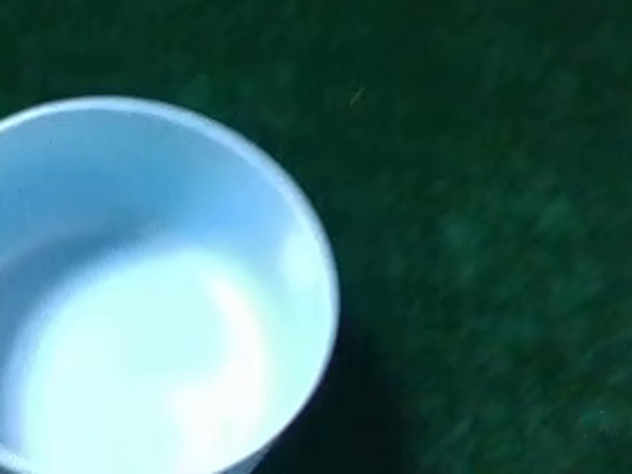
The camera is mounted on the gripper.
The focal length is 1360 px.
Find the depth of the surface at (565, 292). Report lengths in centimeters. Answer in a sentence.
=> Its depth is about 43.7 centimetres.
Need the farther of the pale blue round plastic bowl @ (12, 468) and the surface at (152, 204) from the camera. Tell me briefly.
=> The surface at (152, 204), I'd say.
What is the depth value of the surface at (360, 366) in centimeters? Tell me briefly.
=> 41.0 centimetres, roughly.
